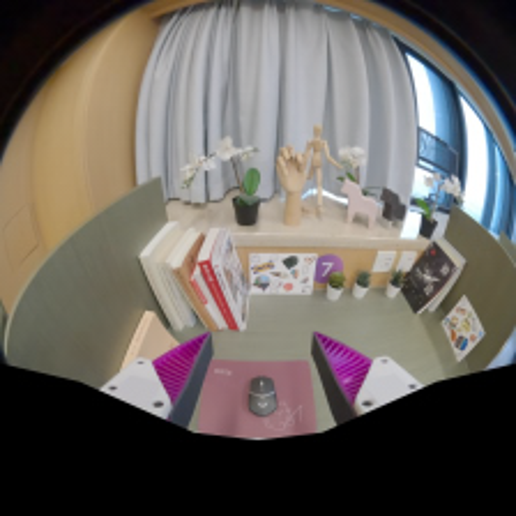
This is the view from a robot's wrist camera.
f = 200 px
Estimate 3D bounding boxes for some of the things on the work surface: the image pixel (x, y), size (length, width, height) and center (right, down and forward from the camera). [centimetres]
- book: [199, 282], [6.5, 2.6, 20.6], [-12.0, 12.1, 50.4] cm

